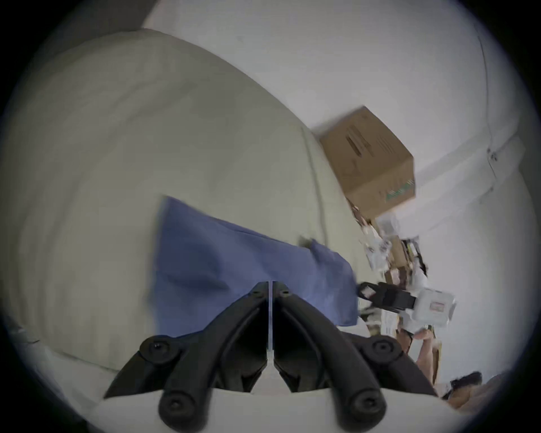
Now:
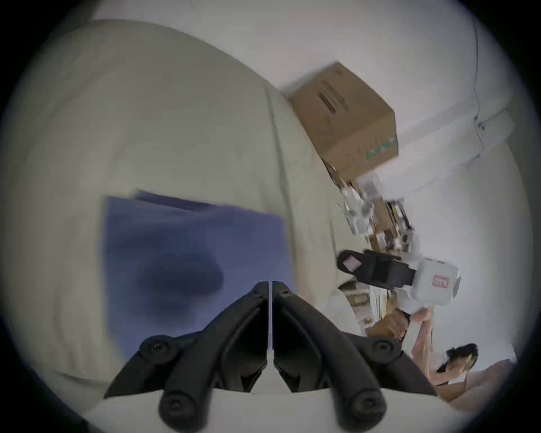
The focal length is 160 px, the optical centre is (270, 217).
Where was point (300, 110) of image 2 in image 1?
[329, 151]
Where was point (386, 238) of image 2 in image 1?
[400, 275]
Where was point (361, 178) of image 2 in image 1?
[380, 217]
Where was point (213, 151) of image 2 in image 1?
[279, 192]
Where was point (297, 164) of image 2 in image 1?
[330, 205]
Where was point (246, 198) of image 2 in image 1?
[301, 231]
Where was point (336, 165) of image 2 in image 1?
[358, 205]
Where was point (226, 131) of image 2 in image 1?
[284, 174]
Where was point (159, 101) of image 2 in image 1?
[237, 140]
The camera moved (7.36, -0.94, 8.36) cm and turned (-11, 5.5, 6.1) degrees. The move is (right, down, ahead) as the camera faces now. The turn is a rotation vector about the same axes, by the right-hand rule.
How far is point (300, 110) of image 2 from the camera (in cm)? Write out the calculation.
Same point in image 1: (329, 151)
Lens distortion: too large to triangulate
Depth ≈ 92.0 cm
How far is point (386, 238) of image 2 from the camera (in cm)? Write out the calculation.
Same point in image 1: (400, 275)
Lens distortion: too large to triangulate
Depth ≈ 135.6 cm
